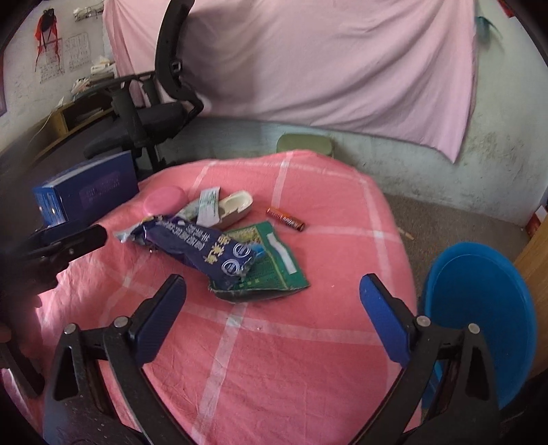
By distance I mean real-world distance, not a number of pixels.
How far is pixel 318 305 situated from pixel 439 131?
1047 mm

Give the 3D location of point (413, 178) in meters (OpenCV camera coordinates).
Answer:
(0.764, -0.209, 0.916)

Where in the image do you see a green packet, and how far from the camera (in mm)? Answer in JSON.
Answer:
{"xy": [271, 270], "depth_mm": 146}

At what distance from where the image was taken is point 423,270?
674mm

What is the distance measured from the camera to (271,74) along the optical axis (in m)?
0.751

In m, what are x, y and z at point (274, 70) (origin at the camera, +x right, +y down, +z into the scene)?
(0.018, -0.627, 0.736)

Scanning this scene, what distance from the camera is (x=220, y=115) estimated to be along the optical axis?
0.939m

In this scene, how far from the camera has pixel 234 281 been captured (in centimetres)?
12.9

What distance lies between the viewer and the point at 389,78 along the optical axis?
2.006 feet

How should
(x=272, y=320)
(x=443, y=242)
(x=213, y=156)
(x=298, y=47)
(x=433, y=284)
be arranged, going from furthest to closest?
(x=213, y=156) → (x=443, y=242) → (x=298, y=47) → (x=433, y=284) → (x=272, y=320)

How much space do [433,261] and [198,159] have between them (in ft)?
4.509

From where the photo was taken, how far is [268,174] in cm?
25.1

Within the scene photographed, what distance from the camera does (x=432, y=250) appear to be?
738 millimetres

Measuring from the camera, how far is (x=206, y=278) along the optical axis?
151 mm

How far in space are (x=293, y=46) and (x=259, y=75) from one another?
7.89 inches

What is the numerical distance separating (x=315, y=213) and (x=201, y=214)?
0.110m

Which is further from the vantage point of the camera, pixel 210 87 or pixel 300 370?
pixel 210 87

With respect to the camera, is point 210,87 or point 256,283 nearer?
point 256,283
